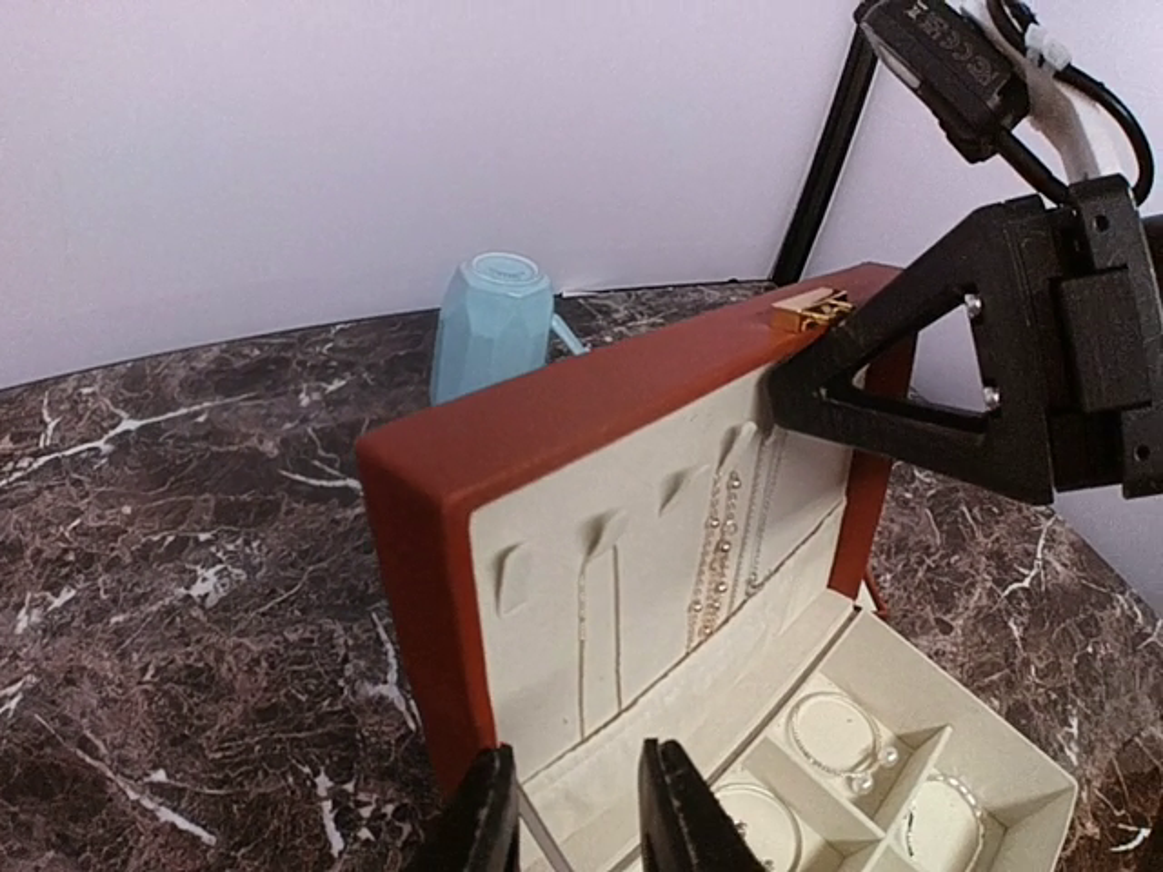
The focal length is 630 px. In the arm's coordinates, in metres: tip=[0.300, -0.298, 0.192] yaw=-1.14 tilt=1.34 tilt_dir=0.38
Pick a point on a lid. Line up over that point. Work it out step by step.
Lid: at (584, 518)
Going straight down, the gripper lands: below the picture
Gap right in the picture: about -0.001 m
Gap up in the picture: about 0.046 m
Picture right, in the arm's axes = (cos(yaw), sin(yaw)) = (cos(-1.14), sin(-1.14)) = (0.418, -0.909)
Picture up, in the arm's axes = (-sin(yaw), cos(yaw)) = (0.909, 0.418)
Move = gap right * picture right + gap up * picture up = -0.001 * (0.418, -0.909) + 0.046 * (0.909, 0.418) = (0.041, 0.020) m
New position = tip + move = (0.300, -0.298) + (0.041, 0.020) = (0.341, -0.278) m
Length of the move = sqrt(0.041^2 + 0.020^2) = 0.046 m
Already lined up (within 0.02 m)? 0.046 >= 0.02, so no
